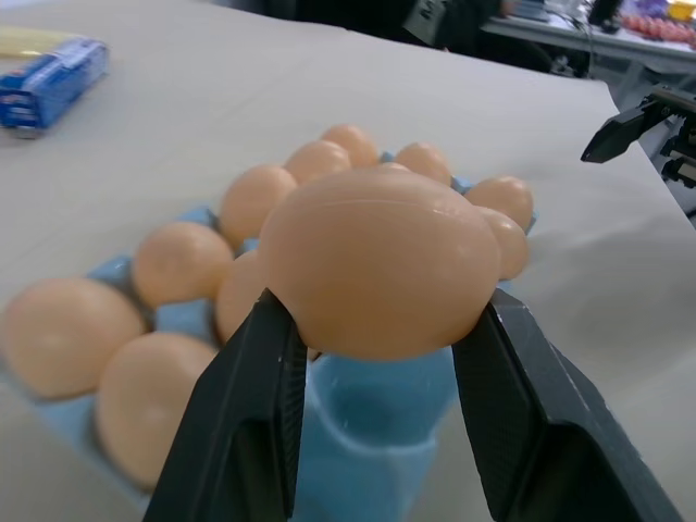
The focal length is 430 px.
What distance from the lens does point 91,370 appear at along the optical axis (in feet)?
0.43

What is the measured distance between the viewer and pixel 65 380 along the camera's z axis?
129mm

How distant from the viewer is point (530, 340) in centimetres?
7.1

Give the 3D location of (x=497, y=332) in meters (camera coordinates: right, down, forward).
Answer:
(0.026, 0.012, 0.074)

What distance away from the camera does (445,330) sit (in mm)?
77

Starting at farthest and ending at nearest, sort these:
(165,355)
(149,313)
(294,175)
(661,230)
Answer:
(661,230)
(294,175)
(149,313)
(165,355)

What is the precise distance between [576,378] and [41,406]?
14.7 cm

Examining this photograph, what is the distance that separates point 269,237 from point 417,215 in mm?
28

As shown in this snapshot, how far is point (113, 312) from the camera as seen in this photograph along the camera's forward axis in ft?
0.46

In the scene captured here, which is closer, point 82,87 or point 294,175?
point 294,175

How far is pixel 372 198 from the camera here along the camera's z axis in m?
0.08

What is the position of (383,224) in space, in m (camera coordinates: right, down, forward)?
(0.006, -0.007, 0.074)

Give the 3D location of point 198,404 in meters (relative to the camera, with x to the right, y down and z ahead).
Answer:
(-0.023, 0.022, 0.065)

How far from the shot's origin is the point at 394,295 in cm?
7.3

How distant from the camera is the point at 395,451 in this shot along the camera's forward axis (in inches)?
5.11

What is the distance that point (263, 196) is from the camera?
20.2cm

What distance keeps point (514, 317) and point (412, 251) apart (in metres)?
0.02

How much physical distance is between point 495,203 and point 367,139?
9.2 cm

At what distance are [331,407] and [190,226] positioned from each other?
9.1 centimetres

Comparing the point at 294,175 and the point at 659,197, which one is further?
the point at 659,197

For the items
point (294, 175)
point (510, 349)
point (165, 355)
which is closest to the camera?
point (510, 349)

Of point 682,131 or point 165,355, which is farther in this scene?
point 682,131
